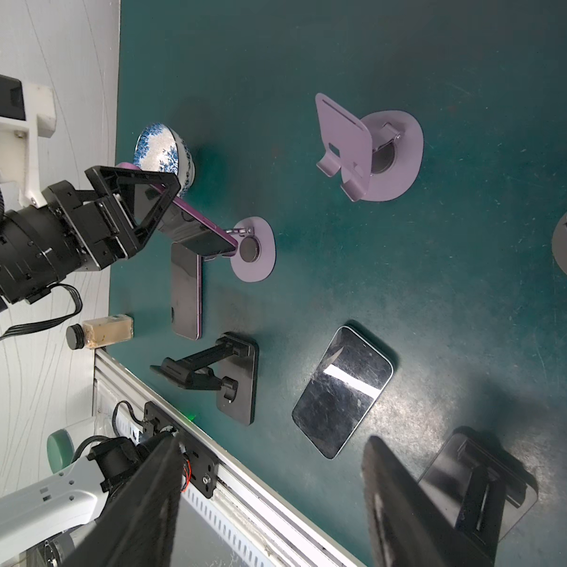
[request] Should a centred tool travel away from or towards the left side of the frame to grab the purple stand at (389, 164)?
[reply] Away from
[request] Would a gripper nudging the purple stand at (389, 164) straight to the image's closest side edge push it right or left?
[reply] Right
